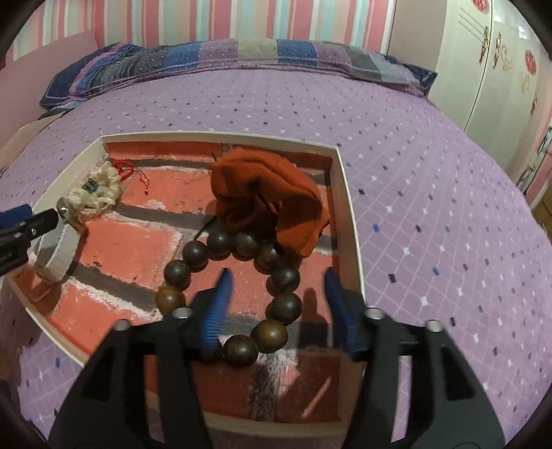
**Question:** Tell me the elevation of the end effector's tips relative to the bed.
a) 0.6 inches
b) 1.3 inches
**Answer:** a

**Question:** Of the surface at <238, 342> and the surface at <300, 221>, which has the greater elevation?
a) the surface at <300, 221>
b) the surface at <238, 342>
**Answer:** a

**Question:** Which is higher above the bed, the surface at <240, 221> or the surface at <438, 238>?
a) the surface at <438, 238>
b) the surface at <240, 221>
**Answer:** b

